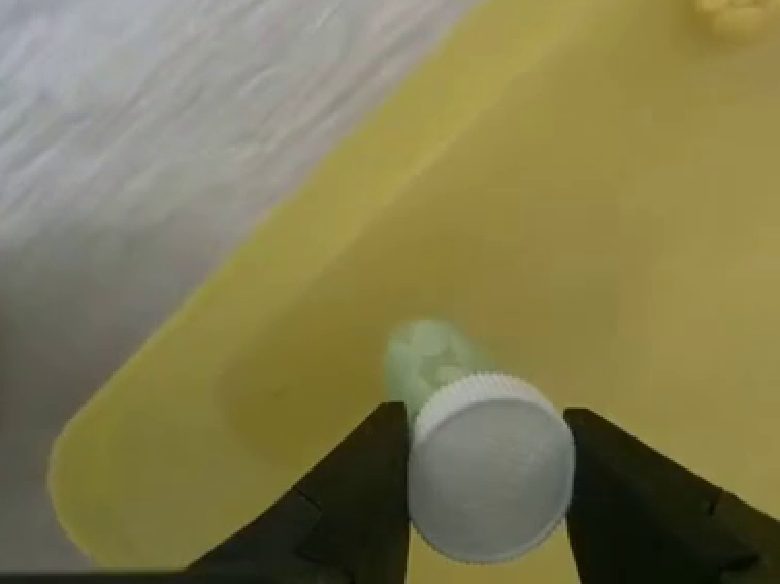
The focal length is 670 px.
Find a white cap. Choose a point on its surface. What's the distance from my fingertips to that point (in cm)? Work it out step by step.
Where the fingertips would meet: pixel (489, 435), depth ≈ 11.0 cm
White cap: pixel (492, 459), depth ≈ 9.2 cm
Ahead = object depth - fingertip depth = 9.2 - 11.0 = -1.8 cm
Right of the fingertips ≈ -0.1 cm
Down from the fingertips ≈ 0.0 cm
Total distance = √(ahead² + right² + down²) = √((-1.8)² + (-0.1)² + 0.0²) = 1.8 cm
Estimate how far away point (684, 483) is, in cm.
7.6
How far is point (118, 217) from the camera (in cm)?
18.1
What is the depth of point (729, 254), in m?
0.188
